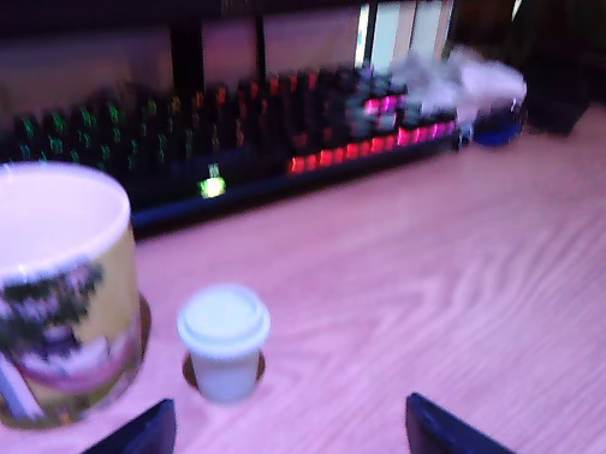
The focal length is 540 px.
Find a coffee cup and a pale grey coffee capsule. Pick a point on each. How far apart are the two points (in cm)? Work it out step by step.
Coffee cup: at (23, 300), depth ≈ 17.4 cm
Pale grey coffee capsule: at (223, 341), depth ≈ 20.4 cm
Gap in the image plane ≈ 6.3 cm
Depth gap = 20.4 - 17.4 = 3.0 cm
Total distance = √(gap in the image plane² + depth gap²) = √(6.3² + 3.0²) = 7.0 cm
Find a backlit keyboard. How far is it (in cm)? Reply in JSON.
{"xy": [275, 137], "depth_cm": 36.9}
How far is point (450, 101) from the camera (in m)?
0.471
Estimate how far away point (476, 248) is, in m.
0.330
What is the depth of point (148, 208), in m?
0.321
